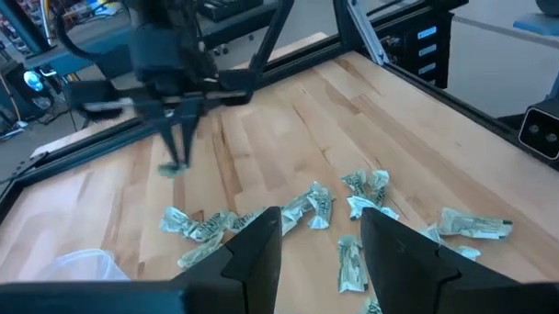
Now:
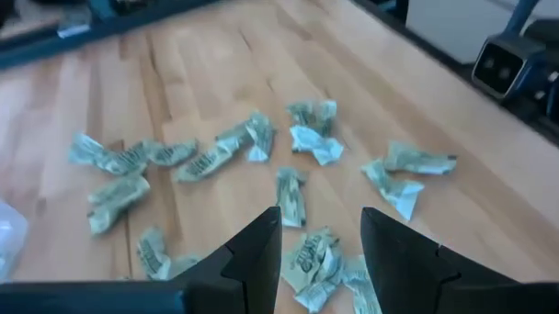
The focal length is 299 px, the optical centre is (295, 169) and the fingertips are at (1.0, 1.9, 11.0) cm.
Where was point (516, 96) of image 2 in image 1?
out of view
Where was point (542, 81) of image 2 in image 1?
out of view
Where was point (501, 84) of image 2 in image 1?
[550, 148]
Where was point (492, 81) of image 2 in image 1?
[540, 145]
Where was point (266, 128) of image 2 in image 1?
[325, 198]
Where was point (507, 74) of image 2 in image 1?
[555, 139]
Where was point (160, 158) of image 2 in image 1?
[235, 227]
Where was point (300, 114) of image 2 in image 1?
[355, 184]
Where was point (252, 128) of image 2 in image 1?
[313, 198]
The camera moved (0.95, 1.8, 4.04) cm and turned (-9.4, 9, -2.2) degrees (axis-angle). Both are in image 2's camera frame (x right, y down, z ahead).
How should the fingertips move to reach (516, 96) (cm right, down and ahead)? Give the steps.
Same point in image 1: out of view, so can't triangulate
Estimated depth ~ 26.7 cm
Right of the camera ~ 20.0 cm
Down from the camera ~ -6.6 cm
Offset = (right, down, depth) - fingertips = (20.0, -6.6, 26.7) - (1.0, 1.9, 11.0) = (19.0, -8.5, 15.7) cm
Between the fingers? no
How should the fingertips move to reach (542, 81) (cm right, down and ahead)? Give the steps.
Same point in image 1: out of view, so can't triangulate
Estimated depth ~ 25.2 cm
Right of the camera ~ 21.2 cm
Down from the camera ~ -7.5 cm
Offset = (right, down, depth) - fingertips = (21.2, -7.5, 25.2) - (1.0, 1.9, 11.0) = (20.2, -9.4, 14.2) cm
Between the fingers? no
